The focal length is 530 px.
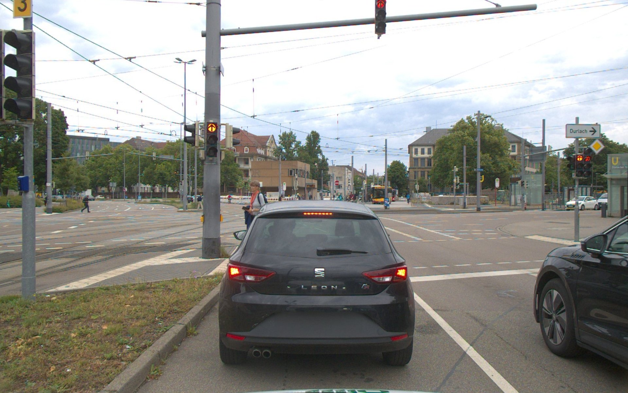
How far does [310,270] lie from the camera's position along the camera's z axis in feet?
13.8

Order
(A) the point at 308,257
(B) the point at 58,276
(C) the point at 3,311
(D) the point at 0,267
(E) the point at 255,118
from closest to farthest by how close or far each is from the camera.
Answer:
1. (A) the point at 308,257
2. (C) the point at 3,311
3. (B) the point at 58,276
4. (D) the point at 0,267
5. (E) the point at 255,118

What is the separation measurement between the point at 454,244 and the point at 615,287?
14186 mm

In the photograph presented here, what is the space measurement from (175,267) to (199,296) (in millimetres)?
4270

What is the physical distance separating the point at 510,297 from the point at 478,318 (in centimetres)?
171

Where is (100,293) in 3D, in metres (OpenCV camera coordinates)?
(-3.13, 1.37, 7.58)

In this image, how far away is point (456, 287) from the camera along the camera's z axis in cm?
914

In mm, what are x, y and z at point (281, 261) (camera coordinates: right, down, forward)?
(-295, 518, 4183)

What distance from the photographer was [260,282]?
13.9 ft

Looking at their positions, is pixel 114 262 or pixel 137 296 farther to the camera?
pixel 114 262

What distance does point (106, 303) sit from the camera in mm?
7035

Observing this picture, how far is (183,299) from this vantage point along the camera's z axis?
7.17 meters

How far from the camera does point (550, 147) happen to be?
170 ft

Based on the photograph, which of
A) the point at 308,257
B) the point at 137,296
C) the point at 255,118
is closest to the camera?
the point at 308,257

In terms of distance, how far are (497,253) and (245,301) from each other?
508 inches

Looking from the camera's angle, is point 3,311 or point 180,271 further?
point 180,271

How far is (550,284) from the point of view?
559 cm

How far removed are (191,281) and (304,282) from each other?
496 cm

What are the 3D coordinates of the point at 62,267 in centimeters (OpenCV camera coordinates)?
(-581, 159, 1194)

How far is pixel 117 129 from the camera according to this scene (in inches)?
1285

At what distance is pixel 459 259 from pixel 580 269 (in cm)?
881

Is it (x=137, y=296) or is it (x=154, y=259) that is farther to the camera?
(x=154, y=259)

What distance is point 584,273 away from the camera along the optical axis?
4.84m
